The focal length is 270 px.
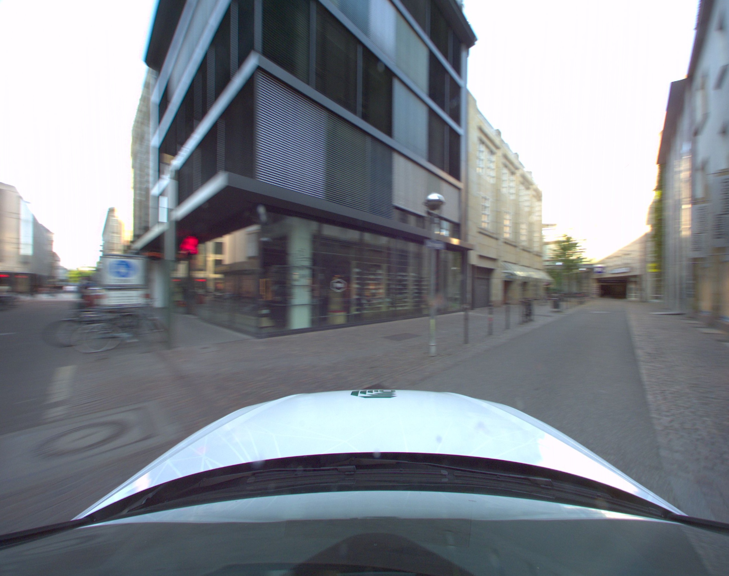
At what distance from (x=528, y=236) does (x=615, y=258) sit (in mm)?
20111

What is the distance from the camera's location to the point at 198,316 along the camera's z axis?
12.3 meters

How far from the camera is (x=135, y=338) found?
6.82 metres

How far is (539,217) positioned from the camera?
106ft

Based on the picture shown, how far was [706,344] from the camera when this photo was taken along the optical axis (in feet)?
22.9

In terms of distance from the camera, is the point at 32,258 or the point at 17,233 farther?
the point at 32,258

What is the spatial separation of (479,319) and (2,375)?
13970 millimetres

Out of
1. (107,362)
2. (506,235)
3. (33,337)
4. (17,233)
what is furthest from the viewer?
(17,233)

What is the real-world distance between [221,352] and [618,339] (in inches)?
418

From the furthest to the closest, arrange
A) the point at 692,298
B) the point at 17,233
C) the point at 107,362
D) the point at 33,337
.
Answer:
the point at 17,233 > the point at 692,298 > the point at 33,337 > the point at 107,362

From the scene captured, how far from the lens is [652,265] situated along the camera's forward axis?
2673cm

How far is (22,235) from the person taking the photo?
45.6 metres

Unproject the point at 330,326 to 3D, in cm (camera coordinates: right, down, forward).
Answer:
(-136, 140, 957)

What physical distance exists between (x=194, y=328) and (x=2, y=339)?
17.4 feet

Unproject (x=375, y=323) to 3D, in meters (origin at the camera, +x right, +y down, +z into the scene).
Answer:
(0.21, 1.44, 10.70)

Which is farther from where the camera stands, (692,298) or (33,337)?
(692,298)

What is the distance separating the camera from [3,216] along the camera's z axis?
43.1 metres

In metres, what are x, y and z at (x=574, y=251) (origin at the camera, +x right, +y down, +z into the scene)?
(25.56, -4.36, 34.08)

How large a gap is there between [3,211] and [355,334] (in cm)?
6837

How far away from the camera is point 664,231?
23696 millimetres

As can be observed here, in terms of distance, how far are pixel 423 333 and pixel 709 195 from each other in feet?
32.3

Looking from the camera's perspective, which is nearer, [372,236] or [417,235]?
[372,236]

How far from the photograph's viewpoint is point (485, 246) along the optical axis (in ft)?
65.5
